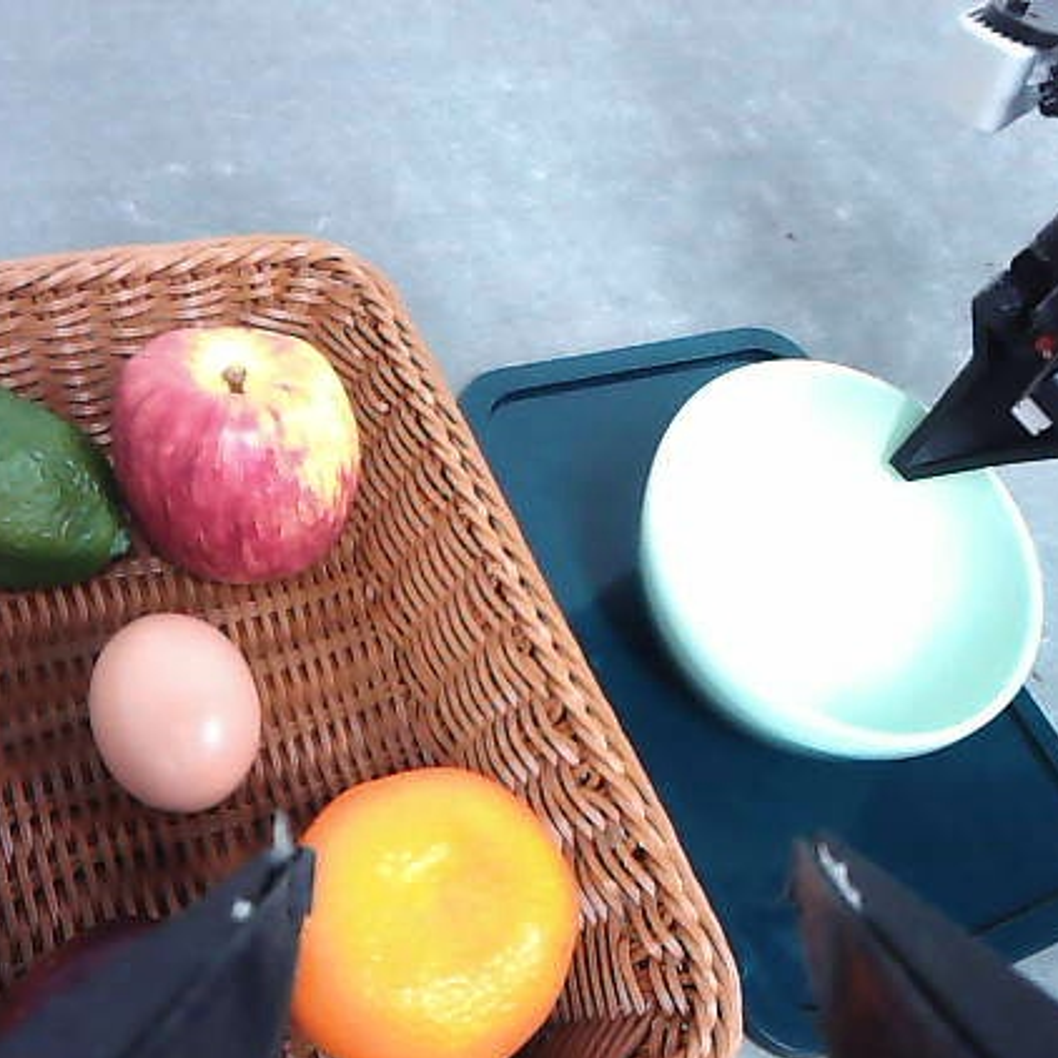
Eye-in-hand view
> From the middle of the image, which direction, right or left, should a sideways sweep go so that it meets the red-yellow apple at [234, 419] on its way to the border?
Left
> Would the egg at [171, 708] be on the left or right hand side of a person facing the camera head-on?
Right
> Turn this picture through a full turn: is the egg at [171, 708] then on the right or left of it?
Left
